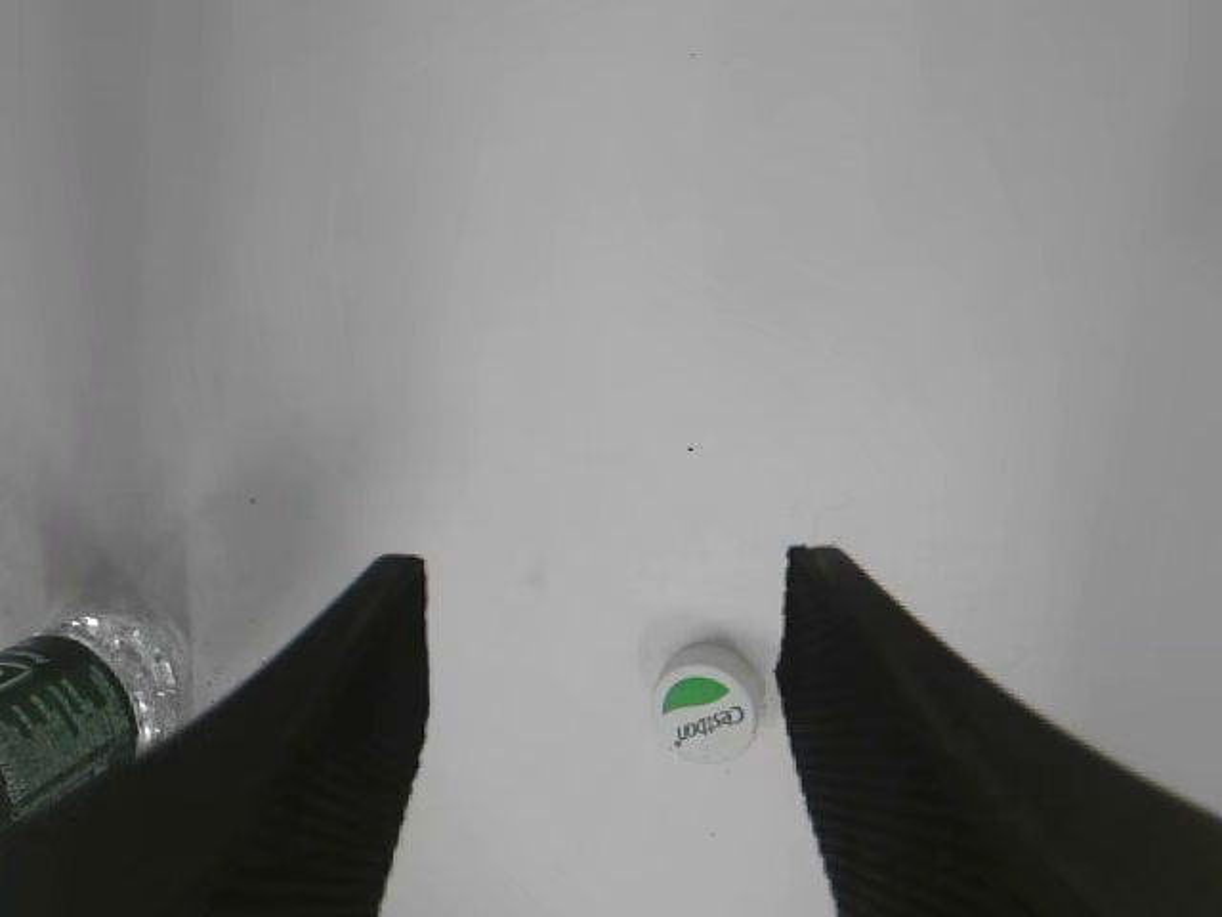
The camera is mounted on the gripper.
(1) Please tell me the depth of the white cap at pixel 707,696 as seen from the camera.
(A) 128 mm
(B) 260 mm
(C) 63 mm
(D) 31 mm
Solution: (B)
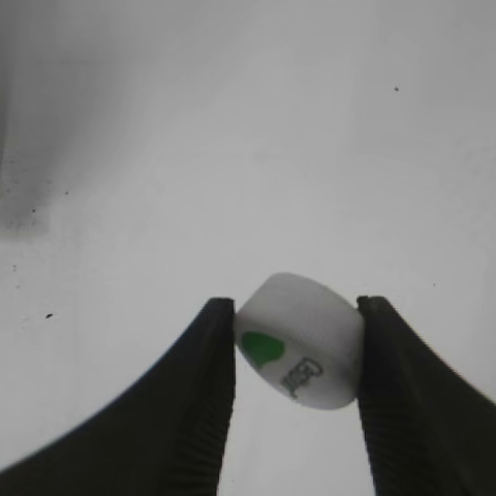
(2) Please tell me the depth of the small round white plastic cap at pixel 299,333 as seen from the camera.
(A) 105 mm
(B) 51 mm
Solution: (A)
